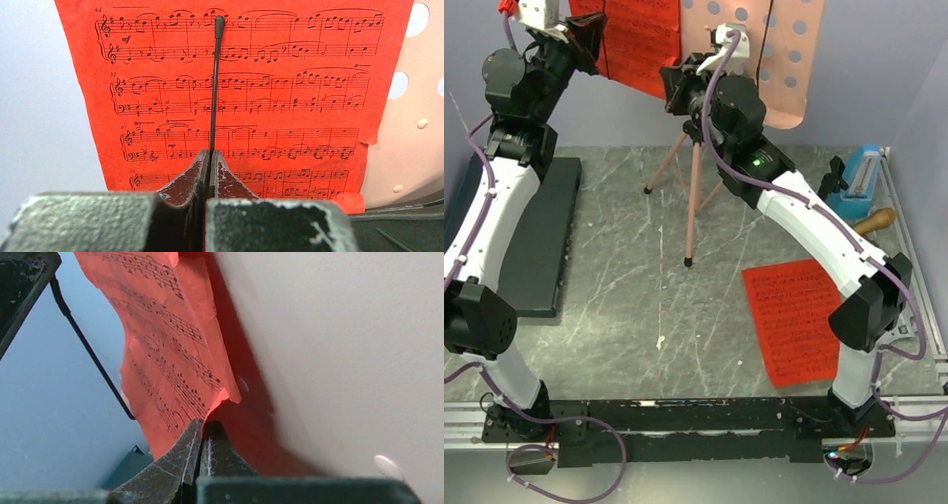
Q1. Please compare the surface at column 296, row 450 and the pink desk located at column 406, row 349 and say which is nearer to the camera. Tell me briefly.
A1. Closer: the pink desk located at column 406, row 349

Q2. Please compare the surface at column 261, row 441 and the surface at column 218, row 254 and say which is nearer to the camera. Tell me briefly.
A2. Closer: the surface at column 218, row 254

Q3. Please compare the surface at column 216, row 357 and the surface at column 412, row 347 and say which is nearer to the camera. Tell me briefly.
A3. Closer: the surface at column 412, row 347

Q4. Please compare the surface at column 70, row 479 and the surface at column 172, row 289 and say which is nearer to the camera. Tell me briefly.
A4. Closer: the surface at column 172, row 289

Q5. Distance from the surface at column 412, row 347 to the surface at column 261, row 441? Answer in a sentence.
A5. They're about 101 millimeters apart.

Q6. Can you measure the surface at column 296, row 450 to the pink desk located at column 406, row 349? Tell me briefly.
A6. Around 75 millimeters, point to point.

Q7. need distance the surface at column 70, row 479 to the surface at column 218, row 254
Tell me briefly.
A7. Looks like 734 millimeters.

